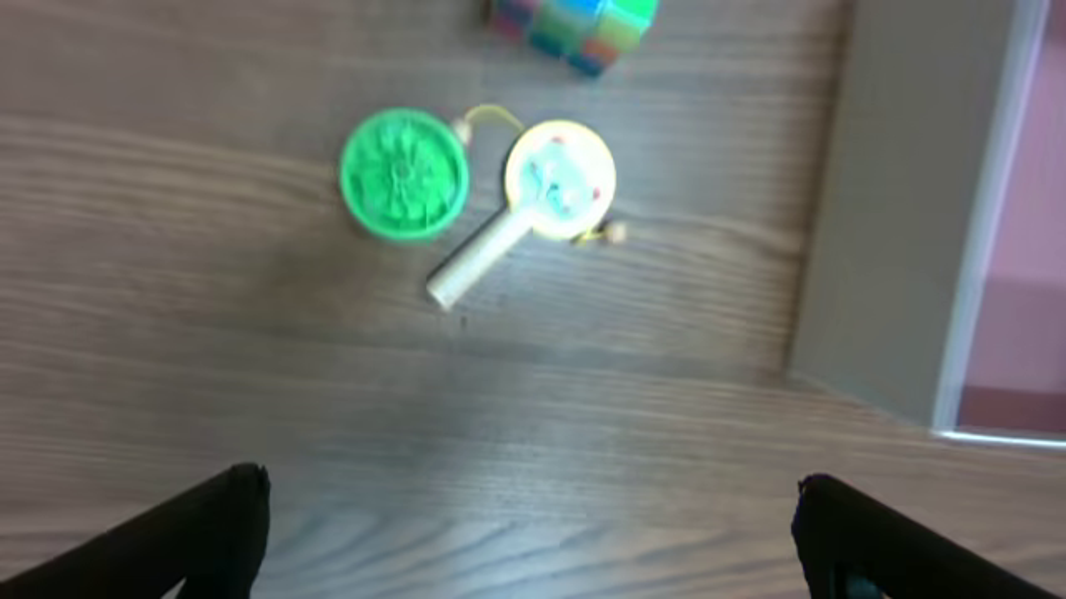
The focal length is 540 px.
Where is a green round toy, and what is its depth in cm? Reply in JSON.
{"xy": [405, 168], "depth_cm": 22.0}
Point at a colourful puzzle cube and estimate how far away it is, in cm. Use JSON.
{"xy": [583, 32], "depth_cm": 20.5}
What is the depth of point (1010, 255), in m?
0.295
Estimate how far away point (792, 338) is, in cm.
28.0
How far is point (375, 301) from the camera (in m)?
0.245
